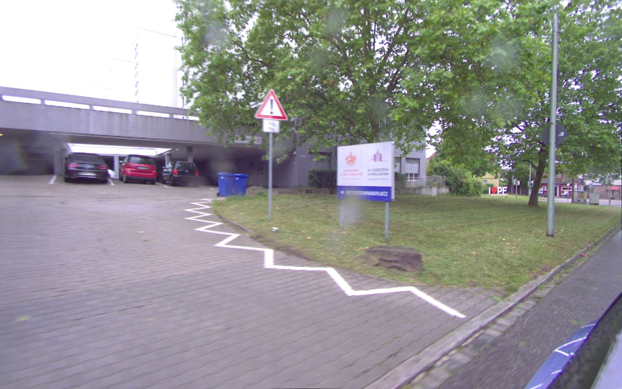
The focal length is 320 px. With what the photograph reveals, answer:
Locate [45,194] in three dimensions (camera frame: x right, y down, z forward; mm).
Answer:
(-8746, 122, 10765)

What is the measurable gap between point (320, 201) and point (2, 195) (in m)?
10.1

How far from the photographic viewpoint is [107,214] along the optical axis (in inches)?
320

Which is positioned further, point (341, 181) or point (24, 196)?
point (24, 196)

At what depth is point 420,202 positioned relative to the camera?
638 inches

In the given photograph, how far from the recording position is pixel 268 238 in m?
6.75

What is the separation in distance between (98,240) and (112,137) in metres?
15.0

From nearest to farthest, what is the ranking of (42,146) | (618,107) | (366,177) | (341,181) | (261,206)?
(366,177) → (341,181) → (261,206) → (618,107) → (42,146)

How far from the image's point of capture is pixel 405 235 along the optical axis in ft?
25.3

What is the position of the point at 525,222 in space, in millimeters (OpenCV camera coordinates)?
(8221, 1134, 12099)

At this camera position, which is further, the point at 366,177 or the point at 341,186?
the point at 341,186

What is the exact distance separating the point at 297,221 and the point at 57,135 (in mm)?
16432

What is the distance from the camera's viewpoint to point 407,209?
12.9m

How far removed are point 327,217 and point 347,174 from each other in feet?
7.24

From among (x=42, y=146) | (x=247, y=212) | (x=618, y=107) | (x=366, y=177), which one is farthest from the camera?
(x=42, y=146)

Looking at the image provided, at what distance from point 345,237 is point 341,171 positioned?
1.62 m

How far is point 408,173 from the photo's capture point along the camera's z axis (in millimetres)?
32352

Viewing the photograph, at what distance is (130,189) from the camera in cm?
1522

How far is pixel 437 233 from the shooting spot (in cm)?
823

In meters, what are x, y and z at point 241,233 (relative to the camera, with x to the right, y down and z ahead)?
(-1.46, 0.92, 7.23)

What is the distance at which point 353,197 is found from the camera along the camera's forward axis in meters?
7.50

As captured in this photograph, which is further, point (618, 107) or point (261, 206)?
point (618, 107)

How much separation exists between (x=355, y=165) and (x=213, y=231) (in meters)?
3.53
